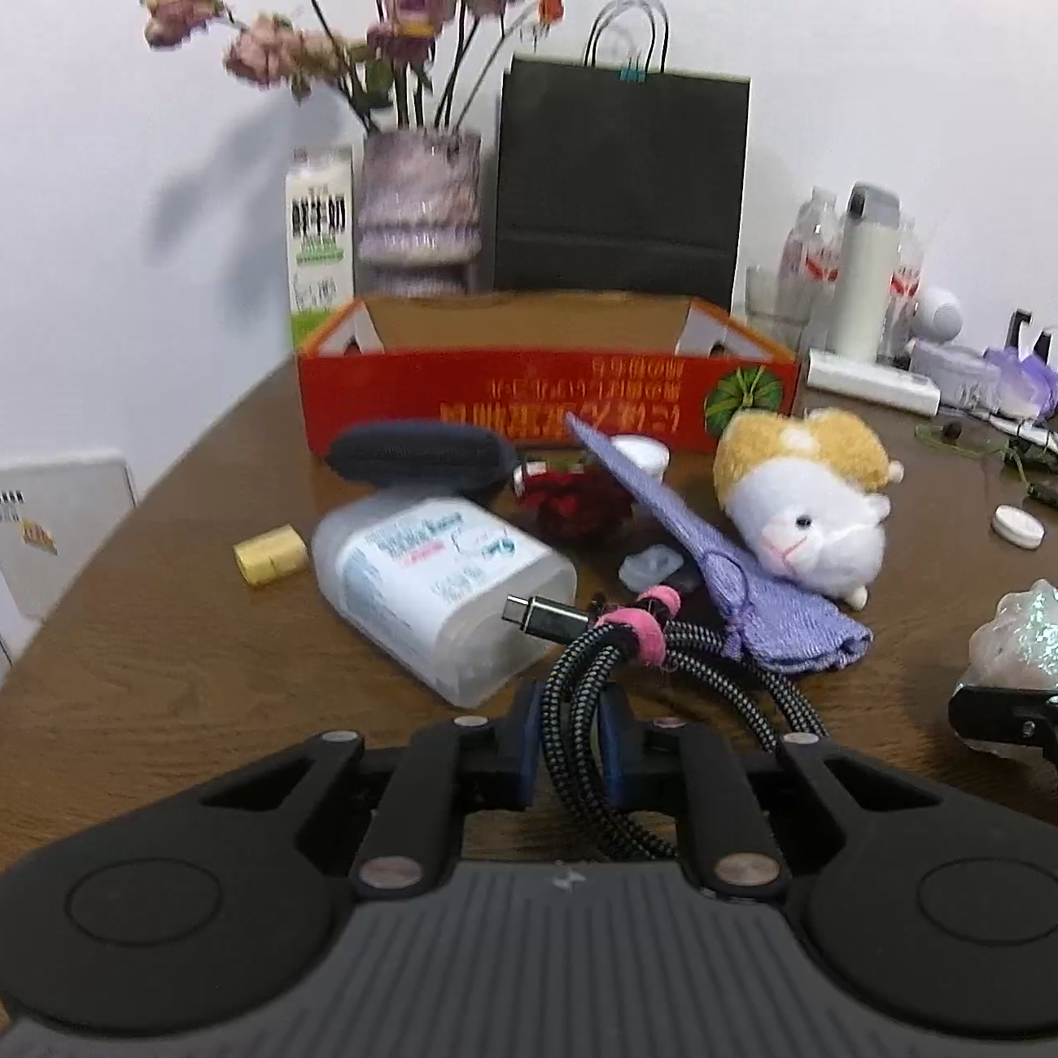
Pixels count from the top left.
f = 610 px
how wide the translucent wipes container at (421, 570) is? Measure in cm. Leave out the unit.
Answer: 6.4
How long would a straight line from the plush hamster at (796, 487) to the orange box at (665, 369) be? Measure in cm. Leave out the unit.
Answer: 14.2
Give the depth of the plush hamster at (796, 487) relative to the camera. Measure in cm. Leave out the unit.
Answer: 26.4
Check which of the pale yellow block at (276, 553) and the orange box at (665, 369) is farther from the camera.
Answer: orange box
